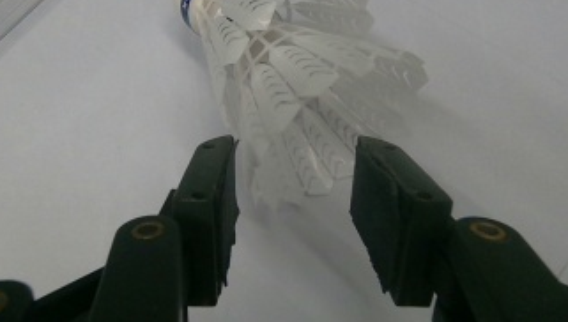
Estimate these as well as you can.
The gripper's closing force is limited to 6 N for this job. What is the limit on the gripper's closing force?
The closing force is limited to 6 N.
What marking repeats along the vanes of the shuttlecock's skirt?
Rows of small curved marks
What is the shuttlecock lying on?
The shuttlecock is lying on a plain white surface.
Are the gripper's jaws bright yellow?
No, they are dark.
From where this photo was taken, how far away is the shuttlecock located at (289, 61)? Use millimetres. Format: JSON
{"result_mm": 105}
